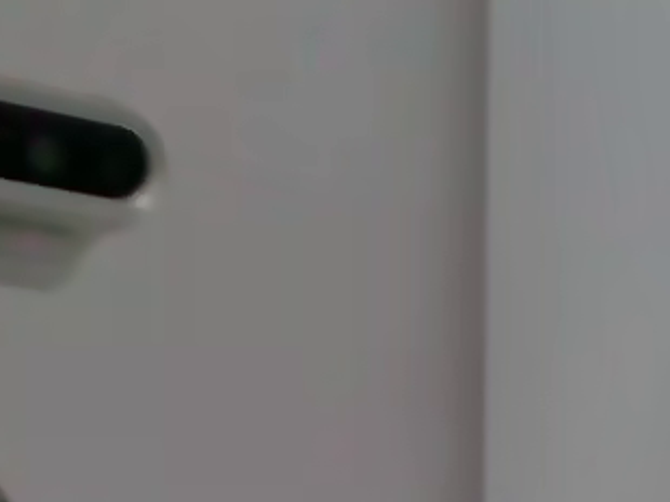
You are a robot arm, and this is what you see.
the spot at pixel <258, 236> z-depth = 75.6 centimetres
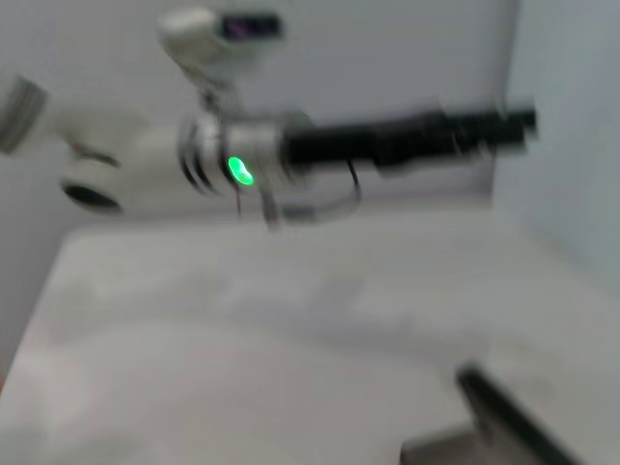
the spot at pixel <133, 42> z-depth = 69.2 centimetres
